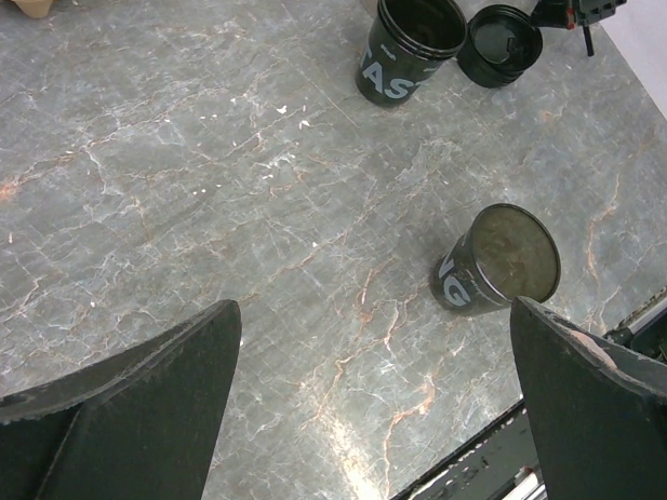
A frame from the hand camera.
(1) Find the depth of the spot at (302, 258).
(a) 21.6 centimetres
(b) 11.4 centimetres
(c) 41.0 centimetres
Solution: c
(2) How much is the distance from the spot at (170, 325) to the spot at (297, 467)?
(a) 14.1 centimetres
(b) 30.3 centimetres
Solution: a
(3) So how far away from us is the spot at (170, 325) in this picture?
(a) 35.8 centimetres
(b) 17.0 centimetres
(c) 8.0 centimetres
(d) 75.7 centimetres
Solution: a
(4) What depth does the camera see the spot at (212, 8) at?
(a) 47.8 centimetres
(b) 23.5 centimetres
Solution: a
